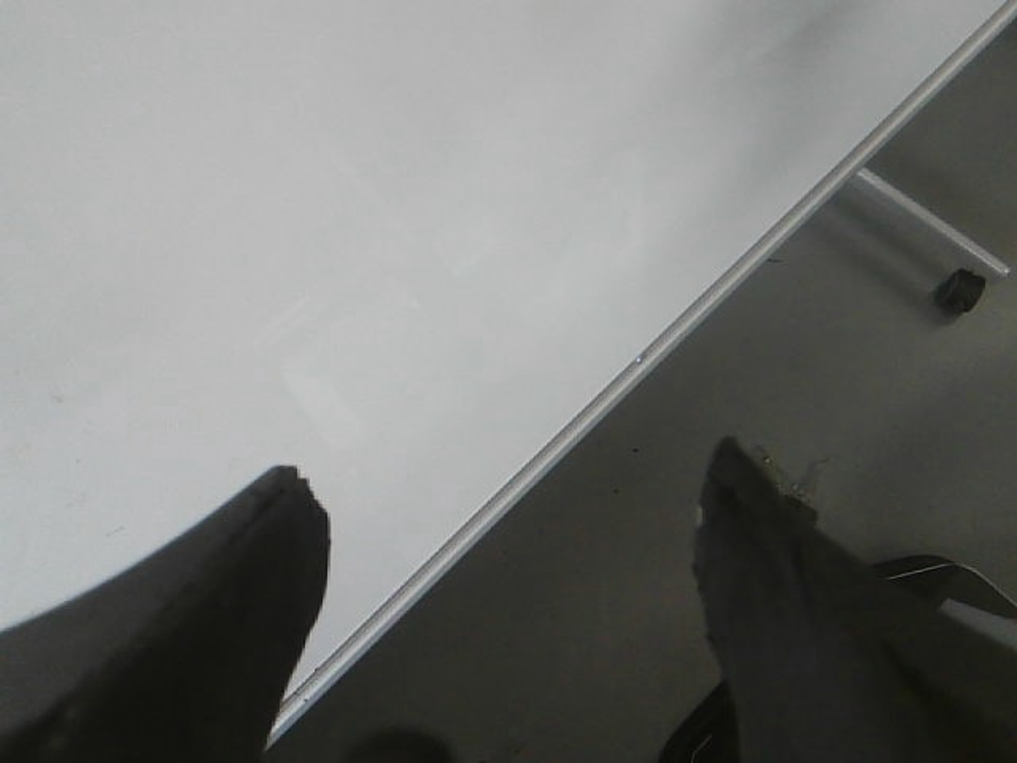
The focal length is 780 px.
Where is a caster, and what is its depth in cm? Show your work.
Location: (957, 286)
Opposite edges: (947, 278), (975, 306)
Size in pixels = √((975 − 947)² + (306 − 278)²) = 40 px
Actual size ≈ 5.8 cm
Depth = focal length × actual size / size in pixels = 780 × 5.8 / 40 = 113.1 cm
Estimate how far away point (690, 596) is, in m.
1.092
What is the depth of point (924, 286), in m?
1.232
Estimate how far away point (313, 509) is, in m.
0.112
